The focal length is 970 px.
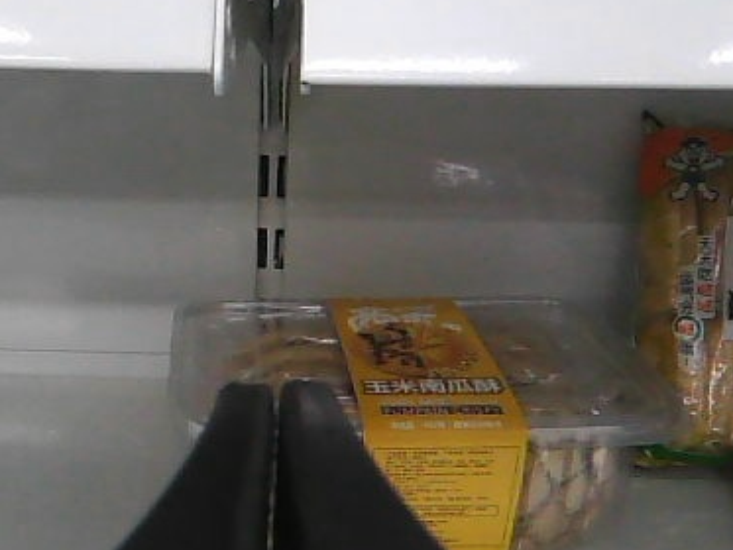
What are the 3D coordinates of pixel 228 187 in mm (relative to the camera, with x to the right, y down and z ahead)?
(-88, -56, 619)

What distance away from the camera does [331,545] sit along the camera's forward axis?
0.08 m

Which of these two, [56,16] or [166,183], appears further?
[166,183]

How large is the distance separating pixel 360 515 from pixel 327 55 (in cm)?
14.5

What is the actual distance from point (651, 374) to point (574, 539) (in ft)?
0.29

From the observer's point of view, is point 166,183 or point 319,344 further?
point 166,183

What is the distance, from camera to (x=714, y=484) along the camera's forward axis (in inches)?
22.96

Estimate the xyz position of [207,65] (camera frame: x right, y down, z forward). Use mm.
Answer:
(-39, -52, 235)

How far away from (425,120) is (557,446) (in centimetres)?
23.8

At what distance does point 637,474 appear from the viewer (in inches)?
23.16

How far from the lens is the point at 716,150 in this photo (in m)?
0.59

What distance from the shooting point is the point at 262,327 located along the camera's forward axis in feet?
1.77

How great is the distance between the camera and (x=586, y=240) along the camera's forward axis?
2.109ft

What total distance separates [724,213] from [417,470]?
25.8cm

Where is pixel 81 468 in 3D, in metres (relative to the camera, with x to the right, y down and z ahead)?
(-0.163, 0.111, 0.557)

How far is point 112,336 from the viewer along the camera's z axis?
0.65 metres

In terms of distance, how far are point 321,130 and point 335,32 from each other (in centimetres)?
39.6

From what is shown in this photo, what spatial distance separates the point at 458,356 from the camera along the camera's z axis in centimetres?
49.7

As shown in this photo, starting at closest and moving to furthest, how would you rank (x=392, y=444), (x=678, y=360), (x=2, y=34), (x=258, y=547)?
(x=258, y=547) → (x=2, y=34) → (x=392, y=444) → (x=678, y=360)

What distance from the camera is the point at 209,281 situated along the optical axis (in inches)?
25.25

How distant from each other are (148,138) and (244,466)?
53.5 centimetres

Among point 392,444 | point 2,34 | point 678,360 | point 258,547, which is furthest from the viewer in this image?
point 678,360

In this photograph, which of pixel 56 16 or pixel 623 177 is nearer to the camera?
pixel 56 16
